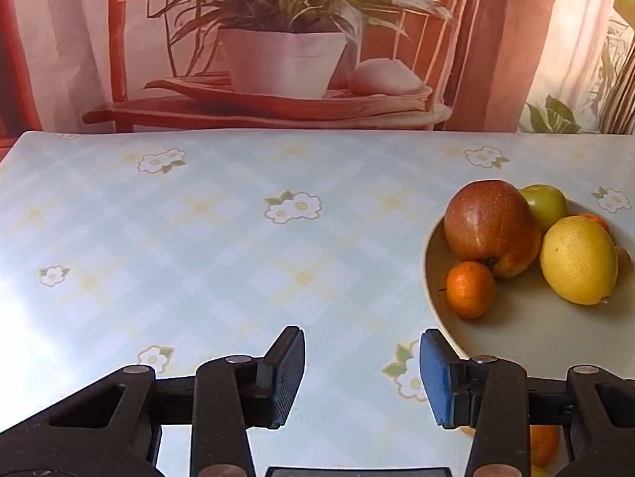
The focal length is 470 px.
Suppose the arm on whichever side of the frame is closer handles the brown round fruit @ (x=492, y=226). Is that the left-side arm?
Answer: No.
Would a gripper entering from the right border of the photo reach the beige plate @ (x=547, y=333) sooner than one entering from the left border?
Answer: Yes.
